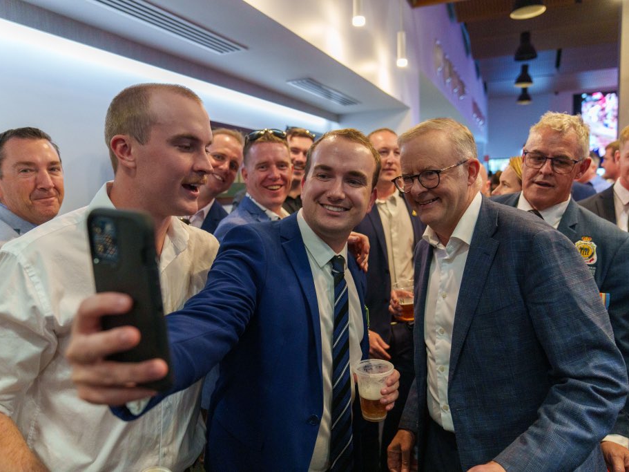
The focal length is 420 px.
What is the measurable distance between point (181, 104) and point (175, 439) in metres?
1.05

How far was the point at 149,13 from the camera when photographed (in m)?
3.05

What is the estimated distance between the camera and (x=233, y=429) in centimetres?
139

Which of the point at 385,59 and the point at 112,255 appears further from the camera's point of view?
the point at 385,59

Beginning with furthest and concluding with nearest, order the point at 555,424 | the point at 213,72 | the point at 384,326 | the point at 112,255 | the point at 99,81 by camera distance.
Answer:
the point at 213,72
the point at 99,81
the point at 384,326
the point at 555,424
the point at 112,255

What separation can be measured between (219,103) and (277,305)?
402cm

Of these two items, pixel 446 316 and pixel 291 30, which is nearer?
pixel 446 316

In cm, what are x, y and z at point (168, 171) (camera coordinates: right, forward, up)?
(-44, 129, 20)

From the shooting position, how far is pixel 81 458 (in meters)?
1.17

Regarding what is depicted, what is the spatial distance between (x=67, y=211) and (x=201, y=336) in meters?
2.74

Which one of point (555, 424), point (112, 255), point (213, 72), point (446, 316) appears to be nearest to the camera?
point (112, 255)

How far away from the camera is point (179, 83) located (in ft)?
13.4

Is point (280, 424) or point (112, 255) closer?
point (112, 255)

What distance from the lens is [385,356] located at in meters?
2.21

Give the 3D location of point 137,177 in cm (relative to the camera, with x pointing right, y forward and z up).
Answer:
(-54, 129, 18)

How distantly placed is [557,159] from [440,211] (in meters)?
1.07

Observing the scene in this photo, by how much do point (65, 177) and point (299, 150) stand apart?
183 centimetres

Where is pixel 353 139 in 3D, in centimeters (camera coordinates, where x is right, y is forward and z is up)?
(15, 166, 38)

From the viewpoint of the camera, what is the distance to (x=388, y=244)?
2.98m

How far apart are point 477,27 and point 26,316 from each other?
11397 mm

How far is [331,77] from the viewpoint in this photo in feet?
16.8

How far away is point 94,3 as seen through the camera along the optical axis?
111 inches

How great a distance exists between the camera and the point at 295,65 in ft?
14.8
